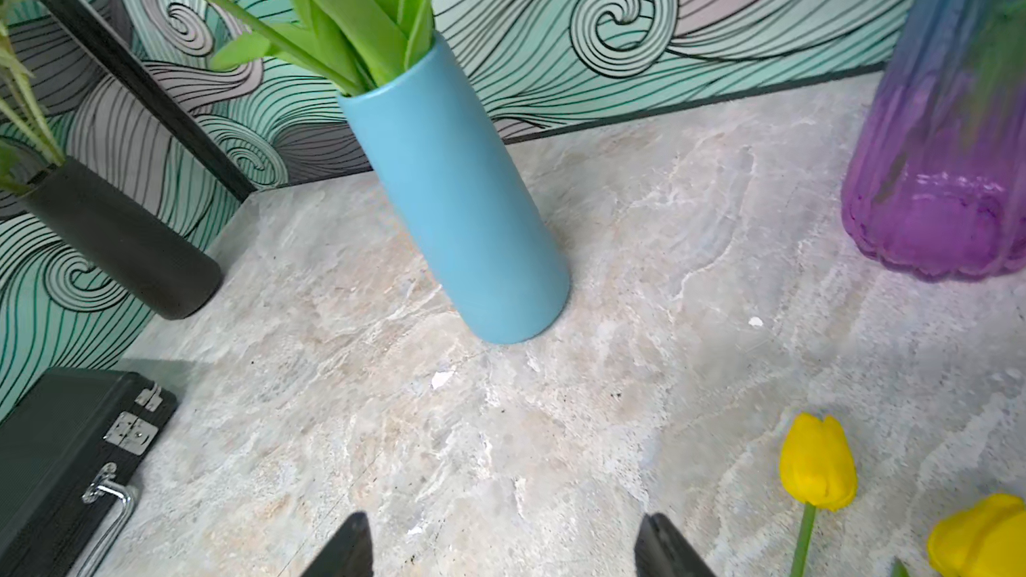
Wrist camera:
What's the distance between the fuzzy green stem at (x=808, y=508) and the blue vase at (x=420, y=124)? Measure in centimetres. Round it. approx. 28 cm
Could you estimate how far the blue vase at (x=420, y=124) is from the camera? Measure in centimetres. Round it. approx. 26 cm
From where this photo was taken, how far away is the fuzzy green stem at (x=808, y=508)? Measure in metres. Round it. approx. 0.23 m
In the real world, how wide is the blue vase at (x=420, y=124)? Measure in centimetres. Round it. approx. 8 cm
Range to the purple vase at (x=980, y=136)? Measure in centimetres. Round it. approx. 23 cm
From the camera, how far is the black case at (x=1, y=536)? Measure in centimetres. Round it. approx. 40 cm
